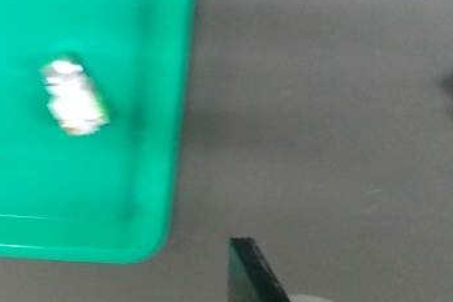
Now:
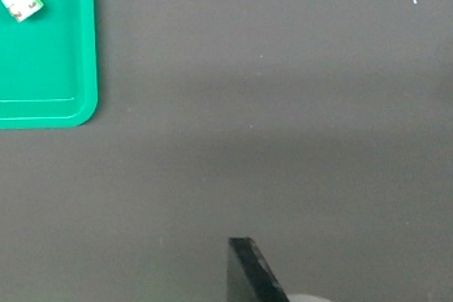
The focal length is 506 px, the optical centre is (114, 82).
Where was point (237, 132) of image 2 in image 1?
[328, 274]
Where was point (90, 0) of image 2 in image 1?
[175, 119]
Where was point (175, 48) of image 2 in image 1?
[268, 175]
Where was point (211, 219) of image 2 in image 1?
out of view
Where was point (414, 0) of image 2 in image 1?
out of view
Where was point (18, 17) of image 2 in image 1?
[74, 132]
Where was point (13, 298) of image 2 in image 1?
out of view
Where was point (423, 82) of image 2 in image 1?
out of view
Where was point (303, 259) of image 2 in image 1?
out of view
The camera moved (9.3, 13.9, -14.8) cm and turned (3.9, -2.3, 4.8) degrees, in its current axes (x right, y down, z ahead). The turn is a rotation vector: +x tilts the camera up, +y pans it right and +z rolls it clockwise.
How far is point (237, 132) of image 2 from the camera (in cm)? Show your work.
In image 1: (328, 274)
Lens distortion: small
Corrected for the turn = (328, 274) rotated by (-3.9, 2.3, -4.8) degrees = (376, 298)
Parallax in y = 298 - 132 = 166 px
Pixels from centre = 298 - 82 = 216 px
Depth = (focal length × move down - pixels from centre × move ahead) / parallax = (506 × 13.9 - 216 × (-14.8)) / 166 = (7033.4 - (-3196.8)) / 166 = 10230.2 / 166 = 61.6 cm
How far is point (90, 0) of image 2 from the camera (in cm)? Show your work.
In image 1: (175, 119)
Lens distortion: small
Corrected for the turn = (175, 119) rotated by (-3.9, 2.3, -4.8) degrees = (201, 148)
Parallax in y = 148 - 0 = 148 px
Pixels from centre = 148 - 82 = 66 px
Depth = (focal length × move down - pixels from centre × move ahead) / parallax = (506 × 13.9 - 66 × (-14.8)) / 148 = (7033.4 - (-976.8)) / 148 = 8010.2 / 148 = 54.1 cm
